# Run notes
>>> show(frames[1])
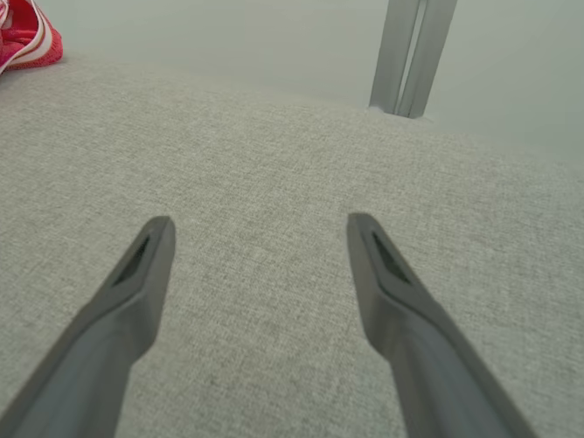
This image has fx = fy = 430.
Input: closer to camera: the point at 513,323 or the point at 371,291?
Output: The point at 371,291
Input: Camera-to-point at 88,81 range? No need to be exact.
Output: 30 cm
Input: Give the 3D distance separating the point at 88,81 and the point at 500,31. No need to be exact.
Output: 46 cm
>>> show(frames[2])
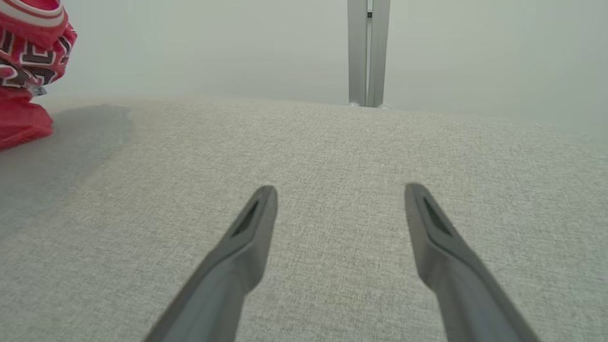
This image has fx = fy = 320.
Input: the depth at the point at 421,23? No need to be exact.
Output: 56 cm
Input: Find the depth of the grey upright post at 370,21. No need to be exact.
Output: 60 cm
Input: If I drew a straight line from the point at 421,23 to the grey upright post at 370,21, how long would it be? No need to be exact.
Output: 10 cm
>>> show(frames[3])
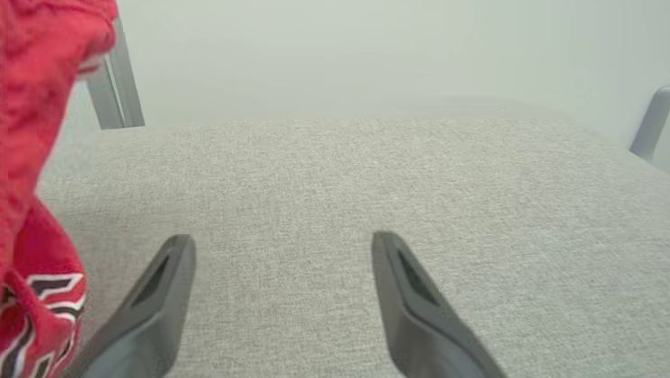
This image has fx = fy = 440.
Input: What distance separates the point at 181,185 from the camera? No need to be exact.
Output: 32 cm
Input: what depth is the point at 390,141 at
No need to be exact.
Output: 39 cm
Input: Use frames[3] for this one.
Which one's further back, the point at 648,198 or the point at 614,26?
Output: The point at 614,26
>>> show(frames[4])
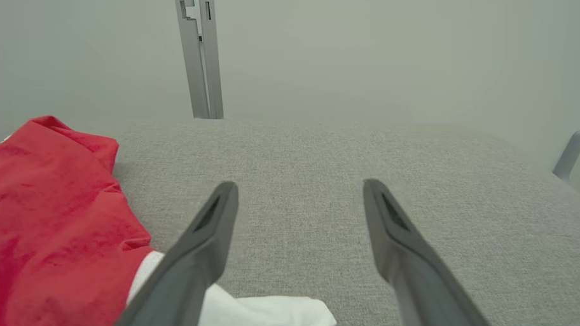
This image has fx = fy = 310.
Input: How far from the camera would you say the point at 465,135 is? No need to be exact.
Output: 47 cm
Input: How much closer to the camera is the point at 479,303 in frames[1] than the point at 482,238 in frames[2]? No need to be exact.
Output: 3 cm
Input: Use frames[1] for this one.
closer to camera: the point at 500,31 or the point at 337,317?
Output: The point at 337,317
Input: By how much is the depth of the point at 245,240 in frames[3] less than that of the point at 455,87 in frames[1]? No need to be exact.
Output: 29 cm
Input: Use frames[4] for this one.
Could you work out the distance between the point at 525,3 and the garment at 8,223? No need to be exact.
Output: 92 cm
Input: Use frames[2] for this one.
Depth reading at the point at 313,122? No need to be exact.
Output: 35 cm
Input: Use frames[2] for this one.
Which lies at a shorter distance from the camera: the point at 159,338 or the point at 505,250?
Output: The point at 159,338
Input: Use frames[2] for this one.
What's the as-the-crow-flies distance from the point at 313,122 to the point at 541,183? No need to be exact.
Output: 22 cm
